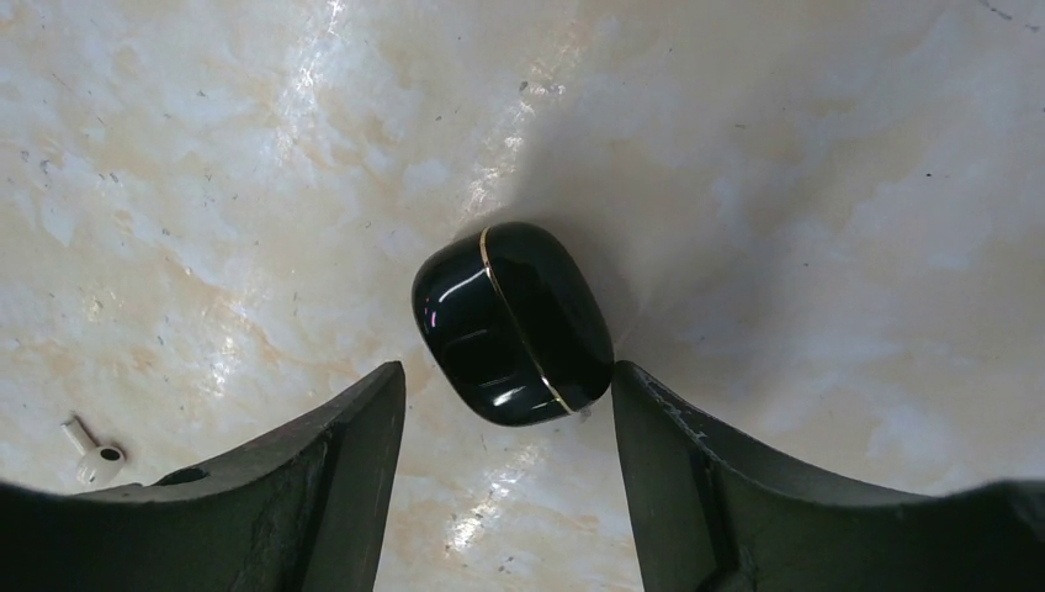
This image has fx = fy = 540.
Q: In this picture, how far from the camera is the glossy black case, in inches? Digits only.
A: 4.9
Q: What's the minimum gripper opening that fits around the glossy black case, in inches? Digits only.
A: 1.7
